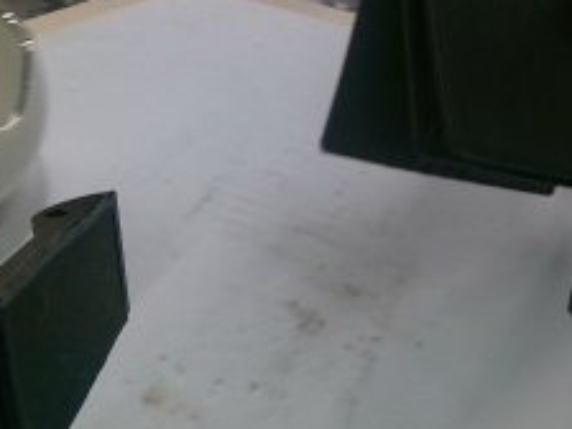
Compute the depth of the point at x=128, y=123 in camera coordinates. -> 376 mm
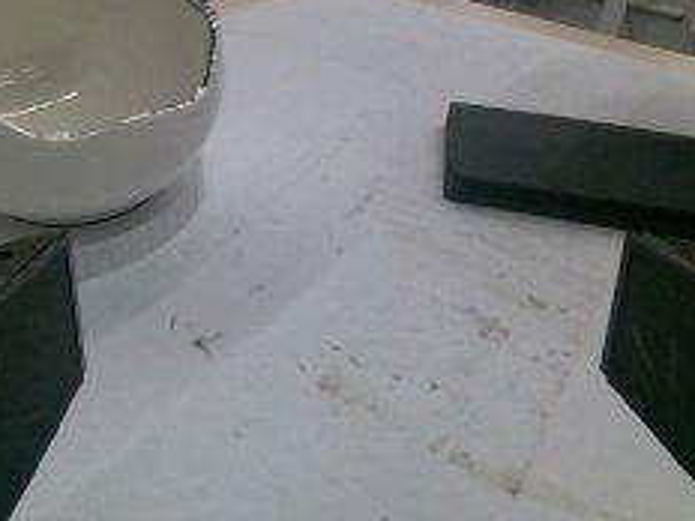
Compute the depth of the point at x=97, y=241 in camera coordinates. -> 264 mm
